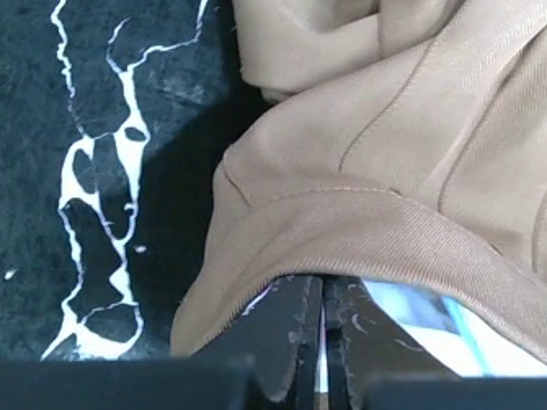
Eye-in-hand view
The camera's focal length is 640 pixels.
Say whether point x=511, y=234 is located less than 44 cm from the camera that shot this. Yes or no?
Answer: yes
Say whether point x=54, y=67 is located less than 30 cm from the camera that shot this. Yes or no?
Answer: yes
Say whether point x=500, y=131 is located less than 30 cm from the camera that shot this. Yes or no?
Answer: yes
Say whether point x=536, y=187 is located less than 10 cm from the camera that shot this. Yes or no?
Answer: no
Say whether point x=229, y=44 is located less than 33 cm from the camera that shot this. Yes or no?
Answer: yes
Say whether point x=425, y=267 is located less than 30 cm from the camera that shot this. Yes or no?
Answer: yes
